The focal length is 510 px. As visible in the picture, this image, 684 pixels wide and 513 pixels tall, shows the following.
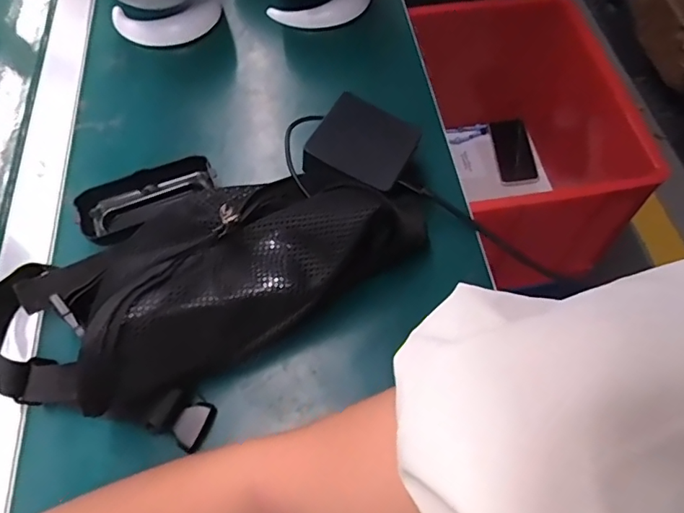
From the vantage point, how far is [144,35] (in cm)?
56.7

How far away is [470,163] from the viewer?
105.9 cm

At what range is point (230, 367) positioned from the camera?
0.37m

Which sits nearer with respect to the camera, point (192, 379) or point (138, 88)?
point (192, 379)

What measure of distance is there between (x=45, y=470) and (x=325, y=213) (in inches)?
10.06

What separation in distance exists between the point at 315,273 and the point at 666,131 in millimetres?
1427

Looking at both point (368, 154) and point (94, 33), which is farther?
point (94, 33)

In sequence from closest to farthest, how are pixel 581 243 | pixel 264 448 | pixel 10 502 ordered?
pixel 264 448
pixel 10 502
pixel 581 243

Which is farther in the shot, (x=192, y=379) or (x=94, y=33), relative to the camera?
(x=94, y=33)

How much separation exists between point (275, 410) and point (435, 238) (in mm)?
180

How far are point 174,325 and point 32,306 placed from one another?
116mm

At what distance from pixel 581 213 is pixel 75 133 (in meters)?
0.70

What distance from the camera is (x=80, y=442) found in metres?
0.36

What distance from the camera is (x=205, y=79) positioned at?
1.911ft

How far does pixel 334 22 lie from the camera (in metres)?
0.55

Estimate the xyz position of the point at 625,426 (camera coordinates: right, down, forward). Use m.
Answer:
(0.096, 0.058, 0.165)

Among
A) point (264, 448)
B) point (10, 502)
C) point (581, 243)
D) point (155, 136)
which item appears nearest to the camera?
point (264, 448)

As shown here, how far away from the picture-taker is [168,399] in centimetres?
33.8

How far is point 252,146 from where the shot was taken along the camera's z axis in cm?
56.9

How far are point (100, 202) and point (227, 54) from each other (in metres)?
0.25

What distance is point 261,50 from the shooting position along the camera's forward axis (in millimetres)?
578

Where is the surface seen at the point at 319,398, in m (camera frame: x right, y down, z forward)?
(-0.015, 0.100, 0.357)

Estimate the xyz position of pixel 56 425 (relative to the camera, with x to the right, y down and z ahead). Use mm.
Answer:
(-200, 119, 371)
